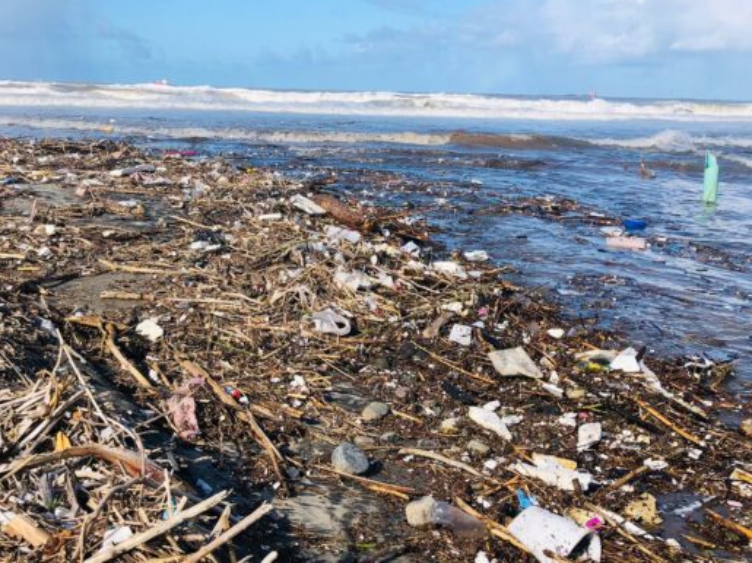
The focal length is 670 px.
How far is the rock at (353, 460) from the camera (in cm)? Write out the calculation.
Edge pixels: (330, 461), (370, 461)
Actual size ≈ 18.0 cm
Apparent size = 370 - 330 = 40 px
Distance = focal length * actual size / apparent size = 670 * 18.0 / 40 = 301.5 cm
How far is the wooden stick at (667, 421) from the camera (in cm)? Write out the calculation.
Edge pixels: (630, 397), (703, 446)
Actual size ≈ 46.0 cm
Apparent size = sqrt((703 - 630)^2 + (446 - 397)^2) = 88 px
Distance = focal length * actual size / apparent size = 670 * 46.0 / 88 = 350.2 cm
